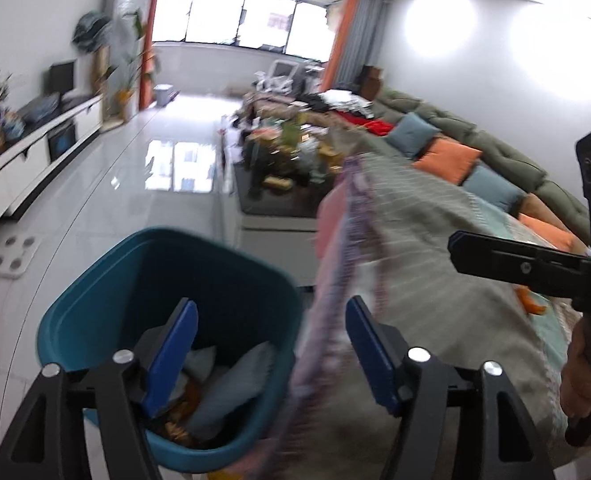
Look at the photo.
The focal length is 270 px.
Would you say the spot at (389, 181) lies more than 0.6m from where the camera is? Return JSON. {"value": false}
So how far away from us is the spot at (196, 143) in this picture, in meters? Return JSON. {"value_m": 2.11}
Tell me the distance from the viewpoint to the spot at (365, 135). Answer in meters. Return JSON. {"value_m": 2.03}
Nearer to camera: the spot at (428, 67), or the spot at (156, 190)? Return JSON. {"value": "spot at (156, 190)"}
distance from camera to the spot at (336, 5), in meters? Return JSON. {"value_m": 3.11}
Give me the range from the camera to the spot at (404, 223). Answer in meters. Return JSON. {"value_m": 0.25}
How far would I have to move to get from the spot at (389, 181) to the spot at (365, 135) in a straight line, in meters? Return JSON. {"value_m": 1.90}
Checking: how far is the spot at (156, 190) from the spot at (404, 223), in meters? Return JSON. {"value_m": 1.52}
